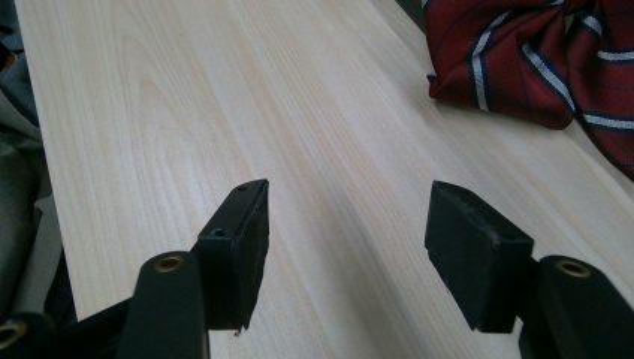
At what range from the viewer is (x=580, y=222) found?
0.478ft

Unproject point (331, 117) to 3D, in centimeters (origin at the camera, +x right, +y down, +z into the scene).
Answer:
(0.8, -3.4, 17.7)

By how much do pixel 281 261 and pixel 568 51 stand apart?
16.8 cm

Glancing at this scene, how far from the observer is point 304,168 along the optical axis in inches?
6.66

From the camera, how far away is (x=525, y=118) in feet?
0.52

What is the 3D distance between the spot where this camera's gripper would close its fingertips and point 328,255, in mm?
51

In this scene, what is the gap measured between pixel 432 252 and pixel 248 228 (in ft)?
0.19

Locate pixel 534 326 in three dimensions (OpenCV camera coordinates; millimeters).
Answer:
(44, 29, 64)

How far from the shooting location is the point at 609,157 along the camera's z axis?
15.0 cm

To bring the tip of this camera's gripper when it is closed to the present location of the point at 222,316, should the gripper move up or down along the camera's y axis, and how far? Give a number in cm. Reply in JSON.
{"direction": "down", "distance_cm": 2.4}

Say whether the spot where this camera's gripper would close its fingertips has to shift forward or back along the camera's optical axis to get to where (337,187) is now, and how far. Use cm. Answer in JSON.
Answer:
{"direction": "forward", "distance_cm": 5.1}

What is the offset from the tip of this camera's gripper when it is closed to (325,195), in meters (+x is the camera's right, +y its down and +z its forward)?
(-0.004, 0.001, 0.051)

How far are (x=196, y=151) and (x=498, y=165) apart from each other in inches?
6.19

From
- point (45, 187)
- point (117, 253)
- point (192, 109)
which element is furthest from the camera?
point (45, 187)

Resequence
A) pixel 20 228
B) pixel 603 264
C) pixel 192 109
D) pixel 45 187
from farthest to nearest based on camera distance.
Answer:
pixel 45 187
pixel 20 228
pixel 192 109
pixel 603 264

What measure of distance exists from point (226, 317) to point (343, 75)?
0.15m

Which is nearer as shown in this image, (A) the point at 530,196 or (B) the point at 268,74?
(A) the point at 530,196

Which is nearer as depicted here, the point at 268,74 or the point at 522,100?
the point at 522,100

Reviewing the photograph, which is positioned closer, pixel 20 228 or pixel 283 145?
pixel 283 145

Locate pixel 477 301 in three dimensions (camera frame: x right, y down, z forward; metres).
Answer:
(0.037, 0.028, 0.075)

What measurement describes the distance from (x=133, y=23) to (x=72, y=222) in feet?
0.45

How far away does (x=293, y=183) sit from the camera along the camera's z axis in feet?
0.55

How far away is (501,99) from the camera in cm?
15.1

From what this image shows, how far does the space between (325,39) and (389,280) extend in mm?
141

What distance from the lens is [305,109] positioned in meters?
0.18

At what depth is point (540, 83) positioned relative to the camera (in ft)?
0.50

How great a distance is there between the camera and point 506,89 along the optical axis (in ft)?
0.49
